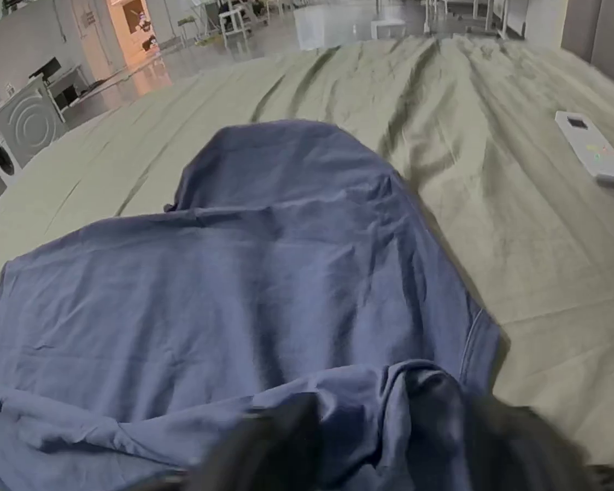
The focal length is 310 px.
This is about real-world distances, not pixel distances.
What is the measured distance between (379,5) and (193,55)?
119.25 inches

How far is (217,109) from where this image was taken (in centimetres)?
50.8

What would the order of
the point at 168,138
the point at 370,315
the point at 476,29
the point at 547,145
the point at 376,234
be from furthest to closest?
the point at 476,29
the point at 168,138
the point at 547,145
the point at 376,234
the point at 370,315

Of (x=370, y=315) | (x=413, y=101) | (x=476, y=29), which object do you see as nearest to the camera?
(x=370, y=315)

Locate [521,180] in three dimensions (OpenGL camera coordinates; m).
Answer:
(0.196, 0.066, -0.237)

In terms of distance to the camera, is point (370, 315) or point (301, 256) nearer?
point (370, 315)

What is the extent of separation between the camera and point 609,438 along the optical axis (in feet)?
0.304

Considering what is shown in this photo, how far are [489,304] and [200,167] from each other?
0.967ft

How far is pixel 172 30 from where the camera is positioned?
527.8 centimetres

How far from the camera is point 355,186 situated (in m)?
0.262

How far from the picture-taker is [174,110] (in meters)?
0.584

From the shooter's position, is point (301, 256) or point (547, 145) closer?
point (301, 256)

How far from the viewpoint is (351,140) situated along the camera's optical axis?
0.309 meters

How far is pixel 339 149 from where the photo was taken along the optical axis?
30.2cm

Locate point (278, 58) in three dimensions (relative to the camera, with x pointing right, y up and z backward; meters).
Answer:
(-0.094, 0.448, -0.676)

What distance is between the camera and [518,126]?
296 millimetres

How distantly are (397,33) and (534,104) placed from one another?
9.049 feet

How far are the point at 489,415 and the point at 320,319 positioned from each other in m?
0.132

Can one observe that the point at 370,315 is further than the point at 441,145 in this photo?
No

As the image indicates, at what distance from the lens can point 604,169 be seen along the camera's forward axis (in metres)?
0.206

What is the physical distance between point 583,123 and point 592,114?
2.87 inches

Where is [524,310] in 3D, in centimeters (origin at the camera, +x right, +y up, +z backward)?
(14.0, -4.2, -16.4)

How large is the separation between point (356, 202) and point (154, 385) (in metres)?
0.210
